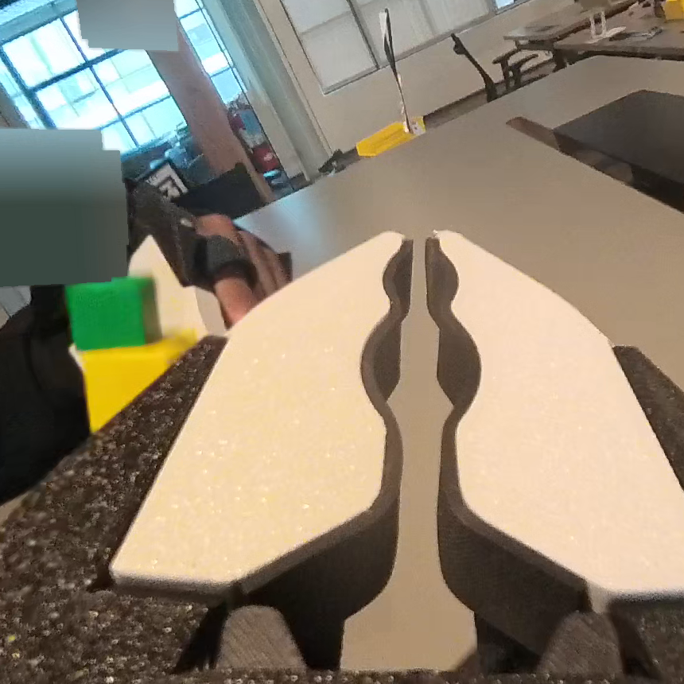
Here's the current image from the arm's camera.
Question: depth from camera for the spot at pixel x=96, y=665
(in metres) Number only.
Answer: 0.062

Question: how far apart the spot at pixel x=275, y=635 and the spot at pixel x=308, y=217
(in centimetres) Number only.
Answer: 69.4

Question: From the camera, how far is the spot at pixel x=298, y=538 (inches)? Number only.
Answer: 2.7

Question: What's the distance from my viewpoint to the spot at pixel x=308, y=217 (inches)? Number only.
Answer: 28.8

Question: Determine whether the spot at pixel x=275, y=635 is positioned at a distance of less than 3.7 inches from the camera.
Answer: Yes.

